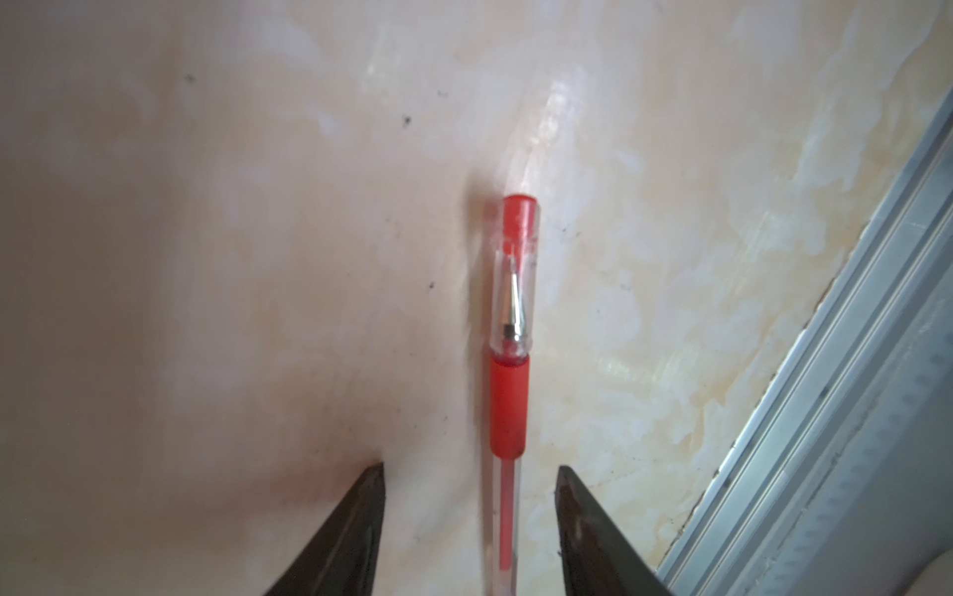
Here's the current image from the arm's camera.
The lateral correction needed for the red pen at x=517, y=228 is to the right.
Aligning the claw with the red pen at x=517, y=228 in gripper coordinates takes 13 millimetres right and 64 millimetres up.
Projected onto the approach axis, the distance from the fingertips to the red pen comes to 17 millimetres.
